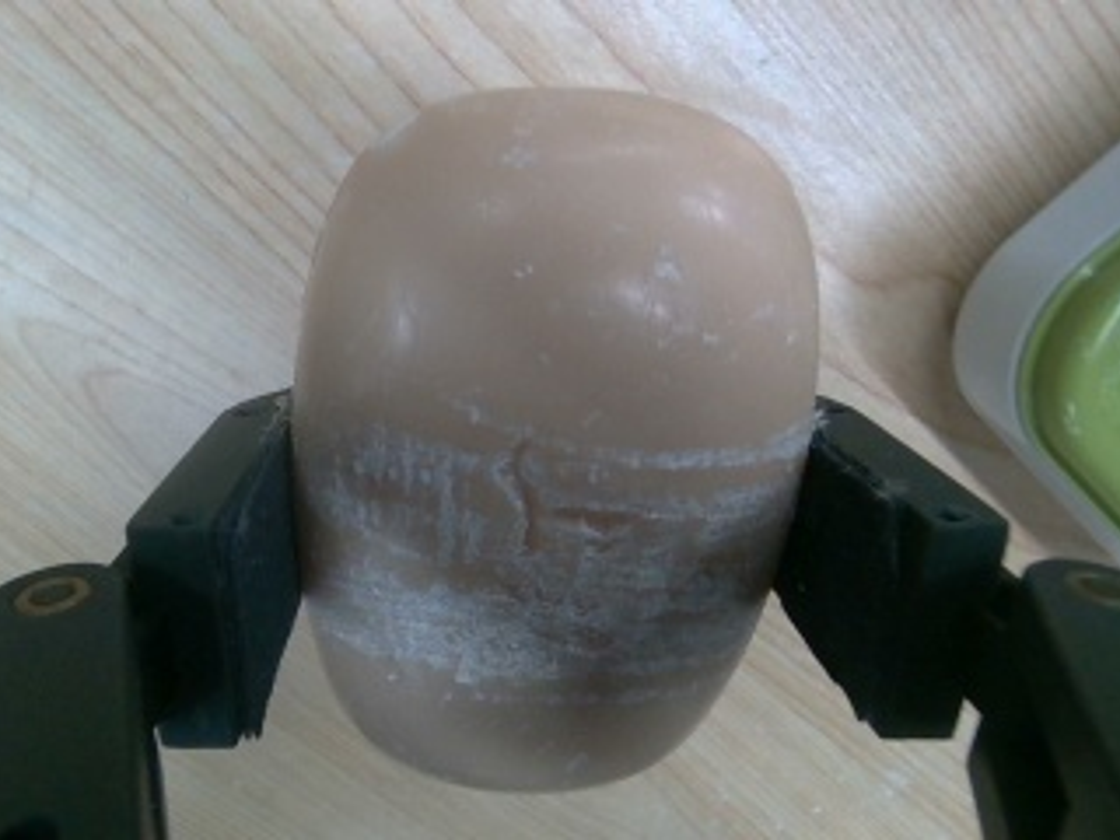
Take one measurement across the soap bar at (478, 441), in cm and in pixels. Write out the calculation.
Actual span ≈ 5.4 cm
Edges: (295, 441), (806, 441)
Span in the image = 806 - 295 = 511 px
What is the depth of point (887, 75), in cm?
12.8
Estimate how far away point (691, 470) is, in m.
0.07
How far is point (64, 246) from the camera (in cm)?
14.2
